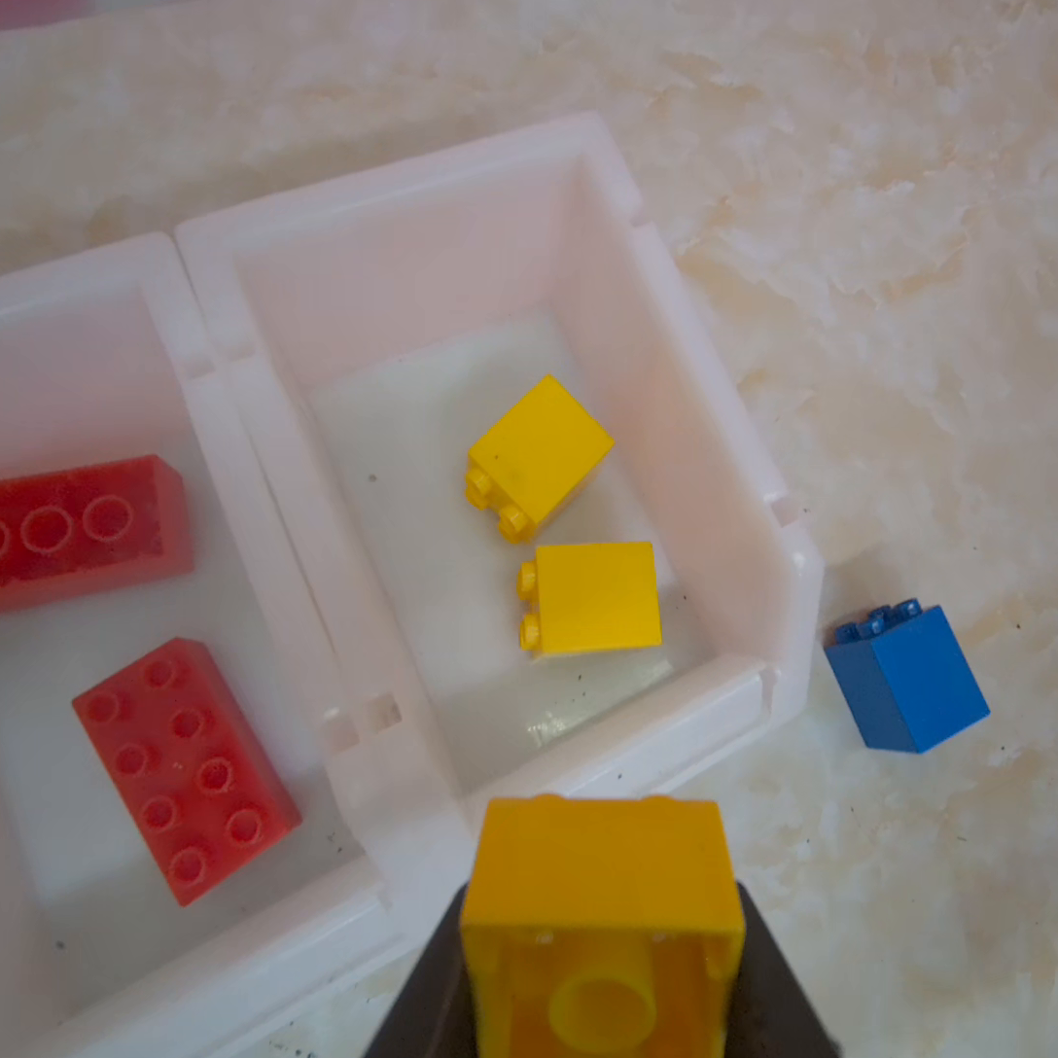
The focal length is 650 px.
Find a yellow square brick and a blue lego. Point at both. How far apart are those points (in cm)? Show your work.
Yellow square brick: pixel (588, 585), depth ~ 20.7 cm
Blue lego: pixel (899, 666), depth ~ 22.4 cm
Offset in the image plane ~ 11.0 cm
Depth offset = 22.4 - 20.7 = 1.7 cm
Distance = sqrt(offset in the image plane**2 + depth offset**2) = sqrt(11.0**2 + 1.7**2) = 11.1 cm
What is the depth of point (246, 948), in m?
0.164
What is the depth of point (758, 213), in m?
0.292
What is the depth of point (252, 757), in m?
0.193
